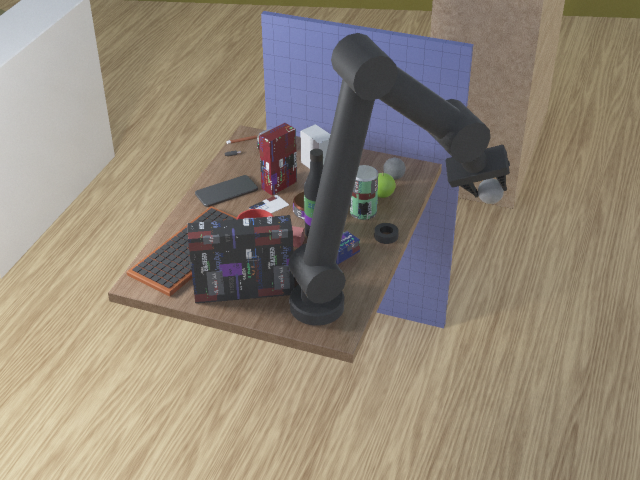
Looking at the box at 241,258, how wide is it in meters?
0.21 meters
